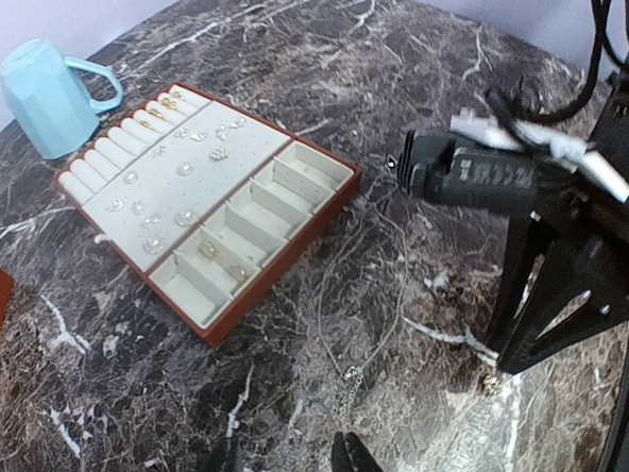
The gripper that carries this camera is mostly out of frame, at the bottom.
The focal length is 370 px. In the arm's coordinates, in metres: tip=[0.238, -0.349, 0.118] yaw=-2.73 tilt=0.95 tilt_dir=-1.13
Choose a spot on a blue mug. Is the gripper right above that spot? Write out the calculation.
Blue mug: pixel (49, 100)
Going straight down, the gripper lands at: (296, 450)
Offset right in the image ≈ -0.217 m
Offset up in the image ≈ 0.265 m
Image right, in the arm's axes = (cos(yaw), sin(yaw)) = (cos(-2.73), sin(-2.73)) = (-0.916, -0.400)
Image up, in the arm's axes = (-sin(yaw), cos(yaw)) = (0.400, -0.916)
Move = offset right × image right + offset up × image up = -0.217 × (-0.916, -0.400) + 0.265 × (0.400, -0.916) = (0.305, -0.156) m
New position = tip + move = (0.238, -0.349) + (0.305, -0.156) = (0.543, -0.505) m
Length of the move = √(0.305² + (-0.156)²) = 0.343 m
Lined up (within 0.02 m)? 0.343 ≥ 0.02, so no
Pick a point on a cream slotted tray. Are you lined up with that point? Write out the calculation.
Cream slotted tray: pixel (209, 197)
Going straight down, the gripper lands at: (296, 450)
Offset right in the image ≈ -0.054 m
Offset up in the image ≈ 0.160 m
Image right, in the arm's axes = (cos(yaw), sin(yaw)) = (cos(-2.73), sin(-2.73)) = (-0.916, -0.400)
Image up, in the arm's axes = (-sin(yaw), cos(yaw)) = (0.400, -0.916)
Move = offset right × image right + offset up × image up = -0.054 × (-0.916, -0.400) + 0.160 × (0.400, -0.916) = (0.113, -0.125) m
New position = tip + move = (0.238, -0.349) + (0.113, -0.125) = (0.351, -0.474) m
Length of the move = √(0.113² + (-0.125)²) = 0.169 m
Lined up (within 0.02 m)? 0.169 ≥ 0.02, so no
